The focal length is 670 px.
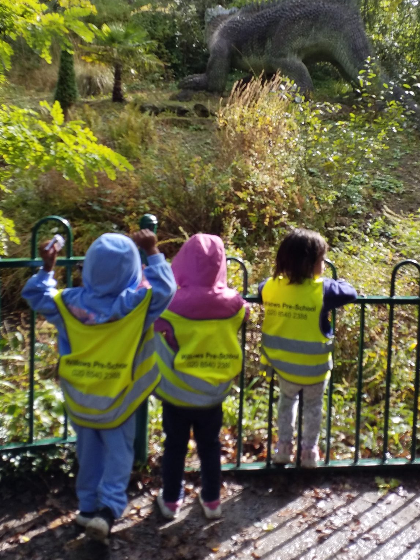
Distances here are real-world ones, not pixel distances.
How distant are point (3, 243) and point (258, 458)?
1940mm

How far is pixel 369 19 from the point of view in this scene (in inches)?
609

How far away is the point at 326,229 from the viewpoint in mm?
7026

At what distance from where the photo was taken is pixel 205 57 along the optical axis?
18569mm

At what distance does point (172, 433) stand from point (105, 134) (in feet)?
22.4

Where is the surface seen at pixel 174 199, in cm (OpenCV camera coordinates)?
(-38, -86, 718)

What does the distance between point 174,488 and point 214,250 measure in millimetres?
1125

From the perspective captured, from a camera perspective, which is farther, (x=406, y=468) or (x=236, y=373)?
(x=406, y=468)

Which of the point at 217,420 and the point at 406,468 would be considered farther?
the point at 406,468

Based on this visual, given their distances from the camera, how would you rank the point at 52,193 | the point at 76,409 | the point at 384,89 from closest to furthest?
the point at 76,409
the point at 52,193
the point at 384,89

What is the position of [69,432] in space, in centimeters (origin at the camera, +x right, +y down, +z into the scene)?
(-80, 87, 395)

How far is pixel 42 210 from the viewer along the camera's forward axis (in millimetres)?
7361

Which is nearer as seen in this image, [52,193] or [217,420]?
[217,420]

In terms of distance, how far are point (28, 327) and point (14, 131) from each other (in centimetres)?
281

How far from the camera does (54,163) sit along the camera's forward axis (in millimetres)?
3624

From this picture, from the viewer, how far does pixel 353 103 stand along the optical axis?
11681 mm

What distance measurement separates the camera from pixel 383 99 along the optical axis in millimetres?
8887

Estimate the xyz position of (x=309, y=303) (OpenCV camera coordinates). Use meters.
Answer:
(0.47, 0.11, 3.16)

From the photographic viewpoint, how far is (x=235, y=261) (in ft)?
12.4

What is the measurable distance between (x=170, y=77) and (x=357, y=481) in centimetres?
1542

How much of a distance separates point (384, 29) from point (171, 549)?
560 inches

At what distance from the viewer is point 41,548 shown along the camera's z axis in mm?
2963

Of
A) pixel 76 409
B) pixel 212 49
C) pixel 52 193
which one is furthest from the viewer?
pixel 212 49
